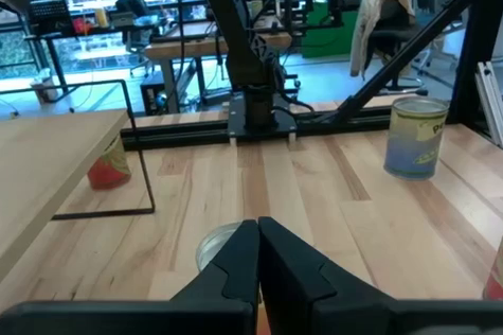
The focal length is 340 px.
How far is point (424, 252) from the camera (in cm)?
35.4
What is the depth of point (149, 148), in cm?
65.4
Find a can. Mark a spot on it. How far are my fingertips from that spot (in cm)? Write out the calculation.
Where the fingertips would meet: at (255, 232), depth ≈ 11.0 cm
Can: at (418, 111), depth ≈ 43.5 cm
Ahead = object depth - fingertip depth = 43.5 - 11.0 = 32.5 cm
Right of the fingertips ≈ 23.9 cm
Down from the fingertips ≈ -9.7 cm
Straight-line distance = √(ahead² + right² + down²) = √(32.5² + 23.9² + (-9.7)²) = 41.5 cm
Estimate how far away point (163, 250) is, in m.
0.398
